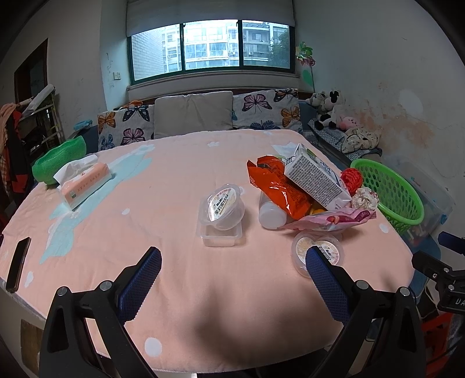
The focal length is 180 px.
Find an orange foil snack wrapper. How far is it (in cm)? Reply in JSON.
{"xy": [267, 176], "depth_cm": 24.4}
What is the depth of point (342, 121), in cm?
108.4
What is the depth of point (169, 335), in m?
0.14
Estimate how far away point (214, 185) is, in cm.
36.9
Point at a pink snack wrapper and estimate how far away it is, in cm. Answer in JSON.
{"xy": [343, 218], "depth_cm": 18.0}
